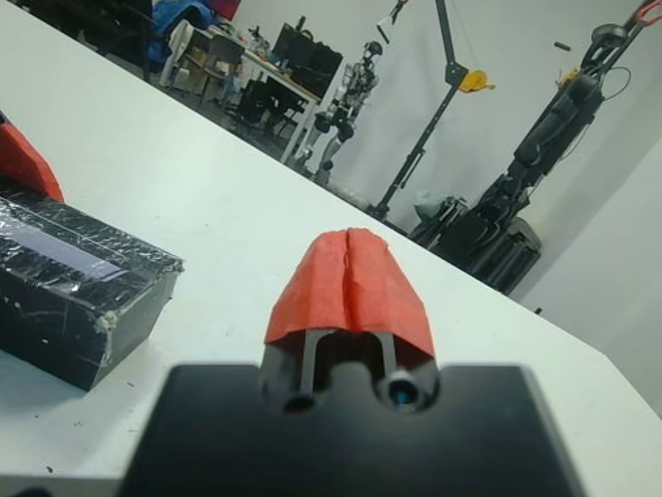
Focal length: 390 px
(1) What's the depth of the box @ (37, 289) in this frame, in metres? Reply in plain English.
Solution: I'd say 0.15 m.
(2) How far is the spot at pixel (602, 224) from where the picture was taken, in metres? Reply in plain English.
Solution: 2.47 m from the camera.
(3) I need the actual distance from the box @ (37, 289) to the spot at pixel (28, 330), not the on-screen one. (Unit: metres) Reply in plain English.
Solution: 0.02 m or so.
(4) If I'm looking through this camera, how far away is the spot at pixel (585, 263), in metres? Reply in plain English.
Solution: Maybe 2.50 m.
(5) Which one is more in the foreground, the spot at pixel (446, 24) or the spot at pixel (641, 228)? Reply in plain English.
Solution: The spot at pixel (641, 228) is in front.
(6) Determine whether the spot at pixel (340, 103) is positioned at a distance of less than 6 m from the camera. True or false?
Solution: True.
